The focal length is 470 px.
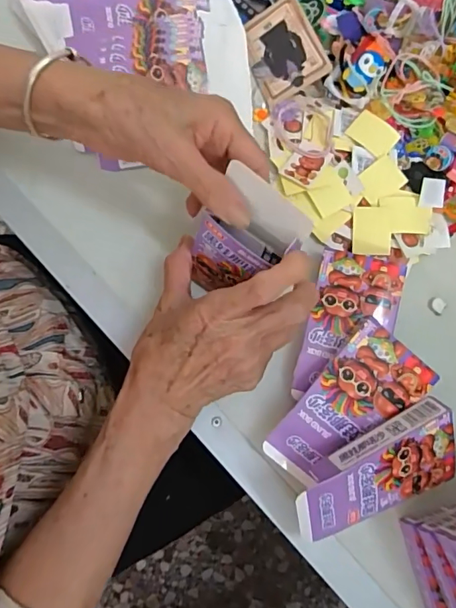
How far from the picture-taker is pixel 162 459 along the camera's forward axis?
0.317 meters

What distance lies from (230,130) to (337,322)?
0.533 ft

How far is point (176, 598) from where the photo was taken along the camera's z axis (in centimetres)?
92.3

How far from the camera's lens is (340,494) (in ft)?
0.994

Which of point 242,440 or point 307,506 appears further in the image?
point 242,440

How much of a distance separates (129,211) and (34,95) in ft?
0.417

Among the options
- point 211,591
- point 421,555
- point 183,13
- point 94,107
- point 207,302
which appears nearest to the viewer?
point 94,107

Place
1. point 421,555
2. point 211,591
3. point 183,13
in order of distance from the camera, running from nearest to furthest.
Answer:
point 421,555
point 183,13
point 211,591

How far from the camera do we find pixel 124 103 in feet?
0.824

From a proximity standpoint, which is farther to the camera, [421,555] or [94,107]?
[421,555]

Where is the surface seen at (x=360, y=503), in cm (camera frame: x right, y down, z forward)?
(8.9, 13.2, 31.7)

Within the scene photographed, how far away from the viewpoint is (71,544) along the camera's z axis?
30.6 cm

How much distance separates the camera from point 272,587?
91.6cm

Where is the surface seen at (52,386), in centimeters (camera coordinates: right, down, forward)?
(-13.4, 6.2, 37.1)

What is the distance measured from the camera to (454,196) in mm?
399

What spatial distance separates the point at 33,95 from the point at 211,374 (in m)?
0.198

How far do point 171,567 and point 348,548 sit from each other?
69.7 cm

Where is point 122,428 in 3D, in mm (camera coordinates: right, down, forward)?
(-67, 79, 309)

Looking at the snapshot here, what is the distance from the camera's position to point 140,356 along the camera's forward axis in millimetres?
310

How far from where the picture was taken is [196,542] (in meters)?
0.941

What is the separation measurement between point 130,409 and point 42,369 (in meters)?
0.104

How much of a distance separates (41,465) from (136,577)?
2.252 ft

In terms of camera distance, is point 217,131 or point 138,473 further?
point 138,473
